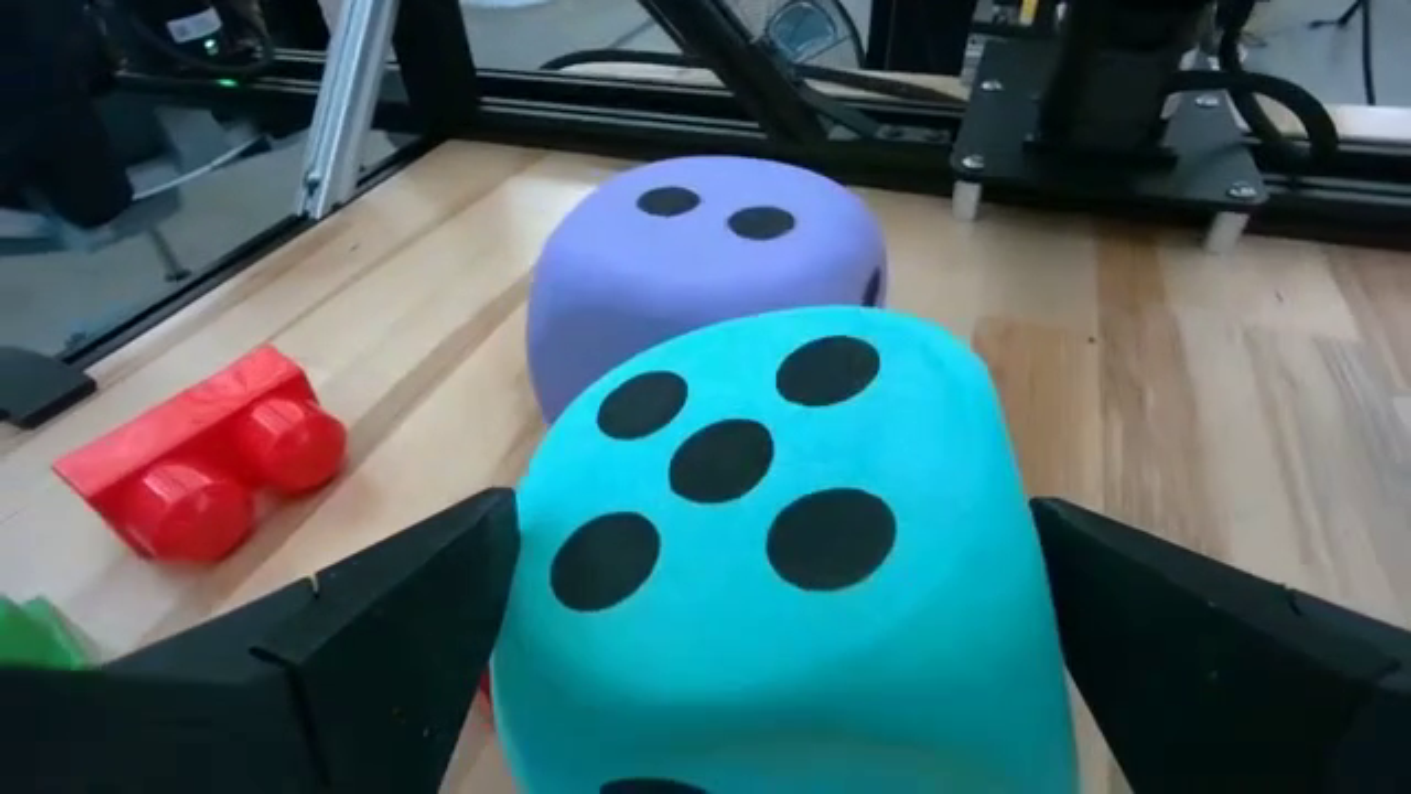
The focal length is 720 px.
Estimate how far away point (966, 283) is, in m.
0.297
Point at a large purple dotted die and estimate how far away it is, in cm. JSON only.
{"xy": [708, 241], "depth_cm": 17.4}
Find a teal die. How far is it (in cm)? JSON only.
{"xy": [781, 636], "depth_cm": 8.3}
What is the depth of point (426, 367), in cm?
27.1
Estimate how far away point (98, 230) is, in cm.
114.3
